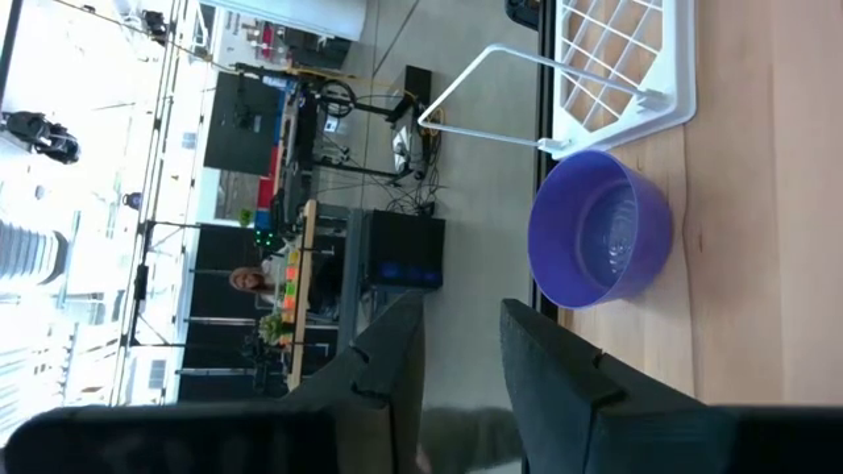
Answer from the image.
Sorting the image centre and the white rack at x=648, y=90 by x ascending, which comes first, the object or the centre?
The centre
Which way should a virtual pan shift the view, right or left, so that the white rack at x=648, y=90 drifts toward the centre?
Right
